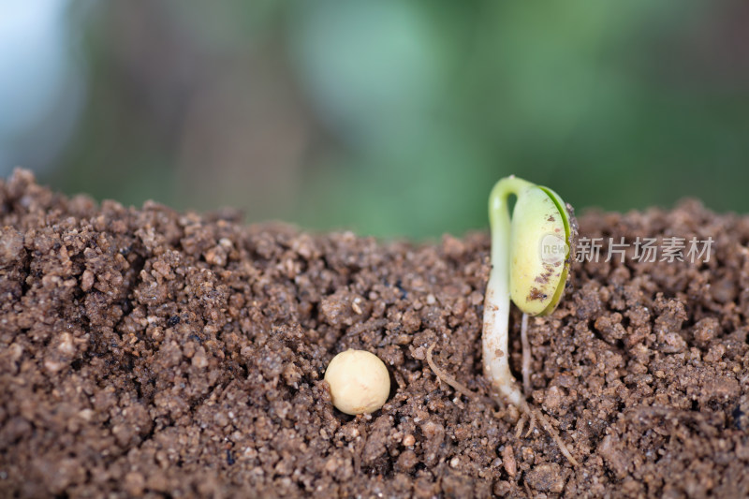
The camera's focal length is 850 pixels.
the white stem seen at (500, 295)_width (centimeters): 0.2
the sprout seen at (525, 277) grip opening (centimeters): 0.8
